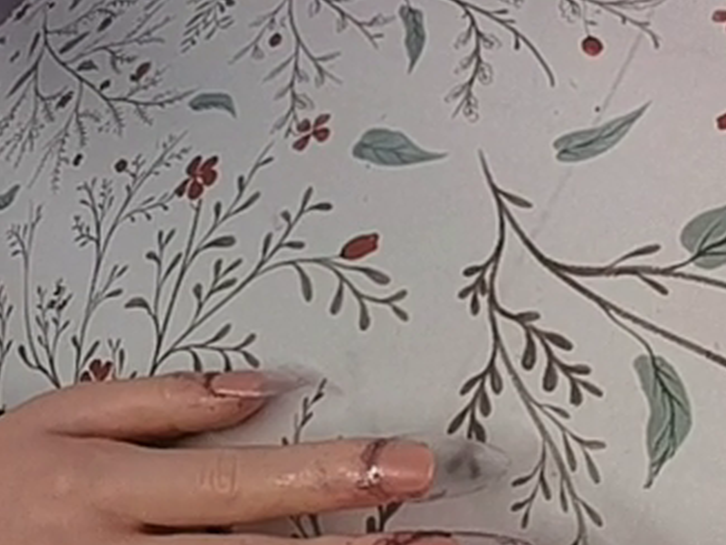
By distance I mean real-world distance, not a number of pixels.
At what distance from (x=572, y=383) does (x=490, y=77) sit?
0.098 m

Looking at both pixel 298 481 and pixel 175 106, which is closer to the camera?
pixel 298 481

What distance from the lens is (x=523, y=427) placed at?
15.3 centimetres

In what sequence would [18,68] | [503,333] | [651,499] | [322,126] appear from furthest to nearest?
[18,68]
[322,126]
[503,333]
[651,499]

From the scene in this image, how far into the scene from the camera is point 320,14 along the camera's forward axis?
272mm

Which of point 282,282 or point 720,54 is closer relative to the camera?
point 720,54

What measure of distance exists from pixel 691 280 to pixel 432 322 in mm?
60

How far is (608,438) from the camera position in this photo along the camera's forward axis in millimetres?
142

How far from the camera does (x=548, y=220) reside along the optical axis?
0.577 ft

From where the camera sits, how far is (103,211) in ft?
0.912

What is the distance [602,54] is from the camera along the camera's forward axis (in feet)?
0.635

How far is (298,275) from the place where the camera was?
207mm

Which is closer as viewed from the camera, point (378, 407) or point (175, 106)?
point (378, 407)

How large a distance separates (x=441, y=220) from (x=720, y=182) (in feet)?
0.231

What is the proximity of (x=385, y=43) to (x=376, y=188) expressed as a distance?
2.47 inches

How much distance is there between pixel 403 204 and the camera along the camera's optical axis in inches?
7.95

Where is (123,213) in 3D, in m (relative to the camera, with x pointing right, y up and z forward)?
(-0.087, 0.021, 0.269)

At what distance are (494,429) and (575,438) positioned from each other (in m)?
0.018

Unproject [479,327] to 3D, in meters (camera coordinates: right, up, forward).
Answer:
(0.026, -0.012, 0.171)

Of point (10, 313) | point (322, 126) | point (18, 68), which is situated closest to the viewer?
point (322, 126)

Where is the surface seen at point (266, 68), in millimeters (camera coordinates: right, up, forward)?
(-35, 75, 272)

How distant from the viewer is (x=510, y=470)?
0.149 meters

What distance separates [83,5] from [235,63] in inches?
7.70
